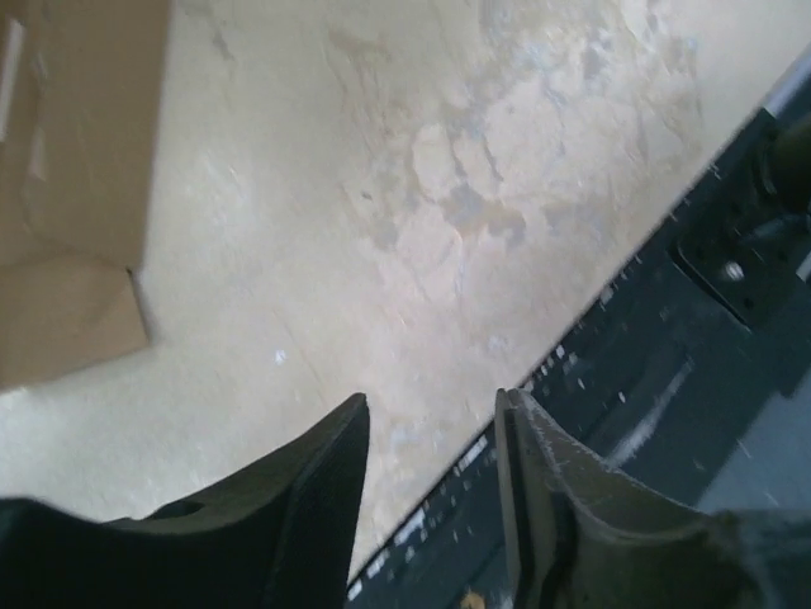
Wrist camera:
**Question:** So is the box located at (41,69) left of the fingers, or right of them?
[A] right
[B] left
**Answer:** [B] left

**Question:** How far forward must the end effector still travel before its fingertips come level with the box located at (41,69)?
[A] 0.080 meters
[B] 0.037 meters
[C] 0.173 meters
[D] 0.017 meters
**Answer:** [C] 0.173 meters

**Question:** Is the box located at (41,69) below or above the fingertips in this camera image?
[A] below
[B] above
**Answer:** [B] above

